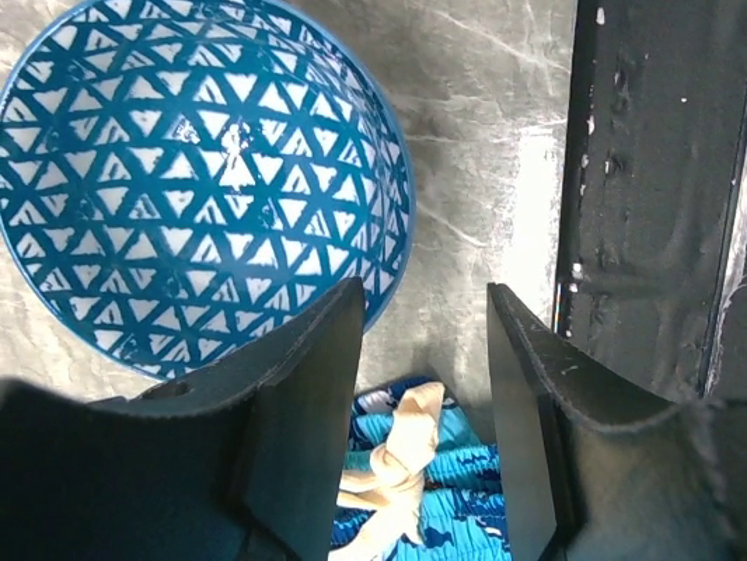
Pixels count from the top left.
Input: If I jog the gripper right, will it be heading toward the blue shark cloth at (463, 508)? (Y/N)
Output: Y
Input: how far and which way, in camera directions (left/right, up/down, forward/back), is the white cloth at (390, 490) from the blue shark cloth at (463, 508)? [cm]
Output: Left 2.8 cm, up 1.0 cm and back 0.5 cm
